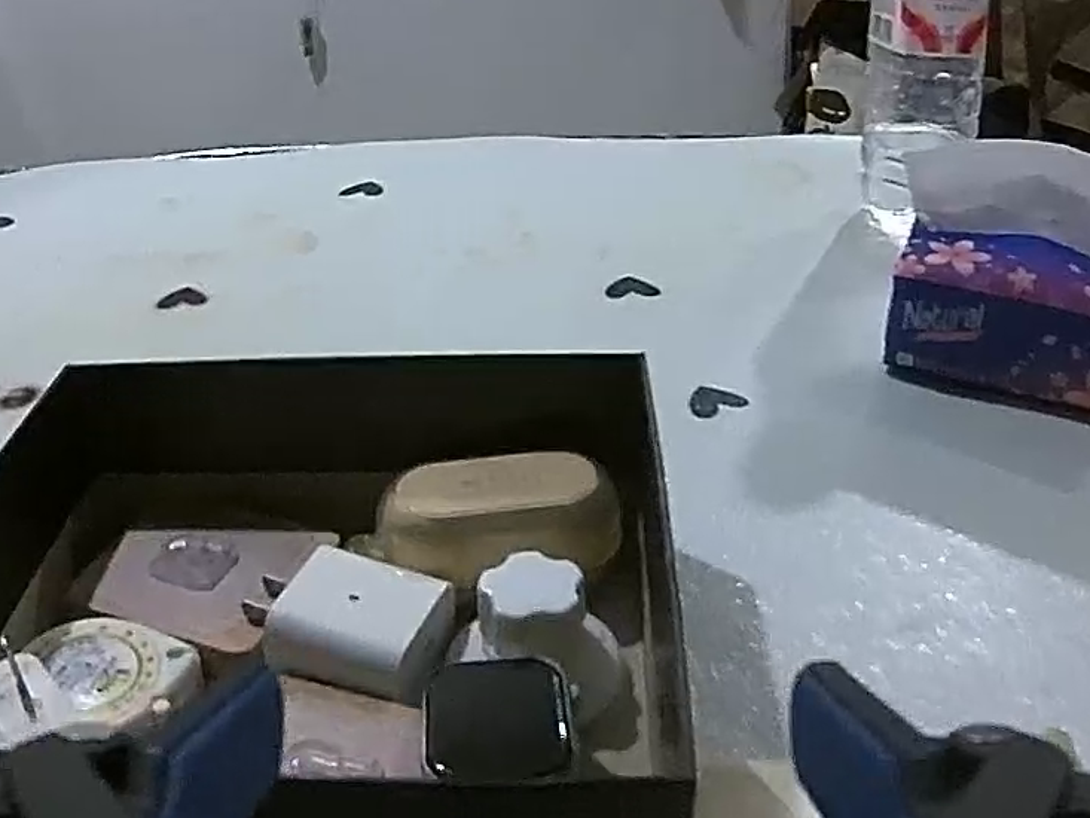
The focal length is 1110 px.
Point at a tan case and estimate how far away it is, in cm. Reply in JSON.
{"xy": [501, 513], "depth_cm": 31.9}
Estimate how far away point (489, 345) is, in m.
0.49
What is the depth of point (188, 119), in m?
1.30
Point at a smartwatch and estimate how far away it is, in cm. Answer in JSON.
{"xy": [501, 720], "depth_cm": 26.1}
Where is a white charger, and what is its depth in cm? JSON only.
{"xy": [360, 617], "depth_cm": 29.4}
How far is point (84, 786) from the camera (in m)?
0.08
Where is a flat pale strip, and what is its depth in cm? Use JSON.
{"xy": [760, 811], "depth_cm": 26.7}
